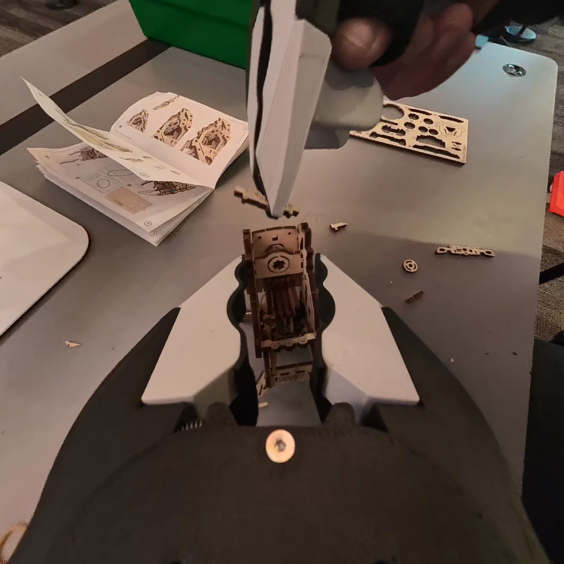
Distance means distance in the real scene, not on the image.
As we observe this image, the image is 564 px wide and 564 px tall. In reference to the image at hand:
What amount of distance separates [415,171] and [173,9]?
15.85 inches

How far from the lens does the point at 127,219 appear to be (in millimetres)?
236

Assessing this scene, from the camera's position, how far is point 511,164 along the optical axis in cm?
29.2

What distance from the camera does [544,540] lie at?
0.488ft

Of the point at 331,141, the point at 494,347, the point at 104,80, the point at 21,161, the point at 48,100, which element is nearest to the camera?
the point at 331,141

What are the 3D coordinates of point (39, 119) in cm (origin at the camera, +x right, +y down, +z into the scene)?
(-30.6, -20.6, 29.9)

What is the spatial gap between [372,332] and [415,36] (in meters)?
0.139

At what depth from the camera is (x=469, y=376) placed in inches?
7.44

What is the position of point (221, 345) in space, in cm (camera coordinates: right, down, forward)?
(-2.0, 2.1, 7.6)

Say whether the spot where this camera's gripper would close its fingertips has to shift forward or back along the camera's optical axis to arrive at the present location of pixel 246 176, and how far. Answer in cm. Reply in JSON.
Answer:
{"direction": "forward", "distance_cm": 11.9}

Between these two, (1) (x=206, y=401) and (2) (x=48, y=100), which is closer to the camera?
(1) (x=206, y=401)

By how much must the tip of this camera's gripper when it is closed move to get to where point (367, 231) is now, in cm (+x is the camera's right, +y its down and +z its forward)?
(8.8, -3.7, 9.3)

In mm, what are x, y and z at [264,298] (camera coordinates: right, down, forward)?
(-13, 13, 181)

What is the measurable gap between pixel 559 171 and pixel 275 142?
199.7 centimetres

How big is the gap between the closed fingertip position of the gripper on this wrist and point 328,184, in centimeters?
16.0

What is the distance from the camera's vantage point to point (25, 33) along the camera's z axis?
168.5cm

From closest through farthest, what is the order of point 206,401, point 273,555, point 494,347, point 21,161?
1. point 273,555
2. point 206,401
3. point 494,347
4. point 21,161

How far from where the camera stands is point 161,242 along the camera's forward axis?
232 millimetres

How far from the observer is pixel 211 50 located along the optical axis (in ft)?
1.177

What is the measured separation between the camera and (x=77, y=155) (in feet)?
0.844

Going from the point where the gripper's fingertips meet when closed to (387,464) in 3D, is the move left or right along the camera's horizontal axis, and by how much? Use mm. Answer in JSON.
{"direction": "right", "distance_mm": 21}

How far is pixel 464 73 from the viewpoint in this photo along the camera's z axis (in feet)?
1.231

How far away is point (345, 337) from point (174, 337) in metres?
0.057

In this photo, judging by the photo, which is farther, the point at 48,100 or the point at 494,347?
the point at 48,100

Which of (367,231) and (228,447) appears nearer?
(228,447)

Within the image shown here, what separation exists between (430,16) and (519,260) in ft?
0.761

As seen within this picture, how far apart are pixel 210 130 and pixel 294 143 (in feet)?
0.761
